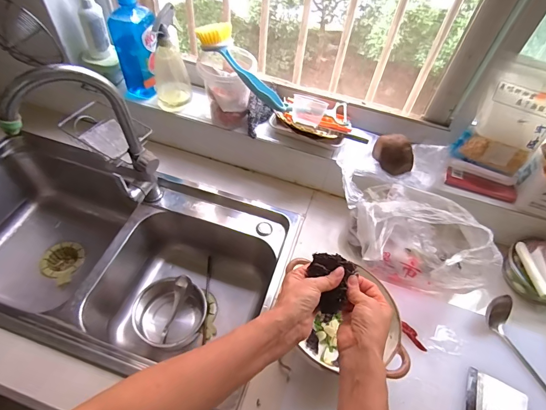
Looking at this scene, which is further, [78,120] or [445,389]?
[78,120]

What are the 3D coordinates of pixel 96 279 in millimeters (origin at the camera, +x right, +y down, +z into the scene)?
(-359, 152, 689)

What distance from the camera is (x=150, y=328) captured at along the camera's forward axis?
31.44 inches

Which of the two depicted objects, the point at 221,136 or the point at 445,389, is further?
the point at 221,136

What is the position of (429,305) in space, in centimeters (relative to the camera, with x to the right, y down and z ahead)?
(31.4, 20.2, 68.0)

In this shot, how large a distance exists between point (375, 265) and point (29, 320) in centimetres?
67.0

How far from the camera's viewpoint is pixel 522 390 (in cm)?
57.2

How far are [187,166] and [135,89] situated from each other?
0.783 feet

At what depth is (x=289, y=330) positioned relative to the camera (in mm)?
398

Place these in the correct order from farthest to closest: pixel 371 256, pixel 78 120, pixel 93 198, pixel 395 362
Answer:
pixel 93 198, pixel 78 120, pixel 371 256, pixel 395 362

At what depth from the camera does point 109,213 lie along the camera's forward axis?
1049 millimetres

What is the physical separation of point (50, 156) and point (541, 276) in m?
1.197

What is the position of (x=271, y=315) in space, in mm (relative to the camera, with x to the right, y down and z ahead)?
(-2, 130, 398)

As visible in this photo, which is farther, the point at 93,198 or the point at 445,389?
the point at 93,198

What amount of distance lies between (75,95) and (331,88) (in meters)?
0.697

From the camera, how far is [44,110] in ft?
2.627

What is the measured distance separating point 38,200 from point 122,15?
569 millimetres

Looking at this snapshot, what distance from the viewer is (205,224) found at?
36.13 inches

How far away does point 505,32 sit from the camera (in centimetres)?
58.9

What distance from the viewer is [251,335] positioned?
15.10 inches

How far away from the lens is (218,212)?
830mm

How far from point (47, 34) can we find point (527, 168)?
1051 mm

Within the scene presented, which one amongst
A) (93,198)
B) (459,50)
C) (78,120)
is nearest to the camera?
(459,50)
